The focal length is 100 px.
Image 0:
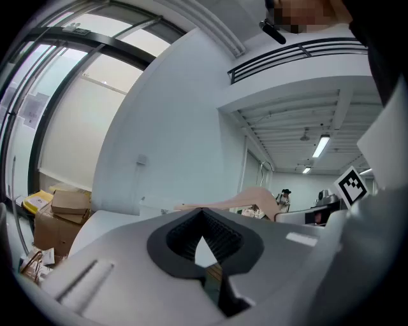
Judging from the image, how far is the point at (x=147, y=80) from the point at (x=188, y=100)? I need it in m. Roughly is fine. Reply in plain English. roughly 0.53 metres
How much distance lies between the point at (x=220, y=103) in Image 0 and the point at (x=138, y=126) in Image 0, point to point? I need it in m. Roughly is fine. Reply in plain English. My estimate is 1.34 metres.
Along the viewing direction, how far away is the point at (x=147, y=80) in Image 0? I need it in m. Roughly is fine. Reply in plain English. The depth is 0.73 metres.
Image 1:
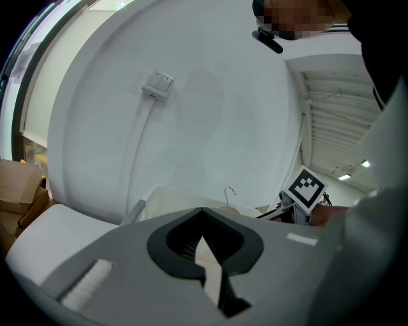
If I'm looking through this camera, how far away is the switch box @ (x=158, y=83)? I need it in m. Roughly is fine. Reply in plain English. Maybe 0.24 metres.
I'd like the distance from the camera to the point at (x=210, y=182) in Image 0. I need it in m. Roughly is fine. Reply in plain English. 1.37 metres.
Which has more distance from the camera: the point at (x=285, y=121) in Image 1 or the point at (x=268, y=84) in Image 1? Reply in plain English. The more distant is the point at (x=285, y=121) in Image 1.
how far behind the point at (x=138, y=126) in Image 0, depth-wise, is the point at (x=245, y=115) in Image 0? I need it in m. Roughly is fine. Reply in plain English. The point at (x=245, y=115) in Image 0 is 1.08 metres farther back.
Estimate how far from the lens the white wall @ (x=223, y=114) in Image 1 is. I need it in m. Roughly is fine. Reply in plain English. Somewhere near 0.42 metres.
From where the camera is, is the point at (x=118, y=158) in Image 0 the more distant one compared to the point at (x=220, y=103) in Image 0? No.
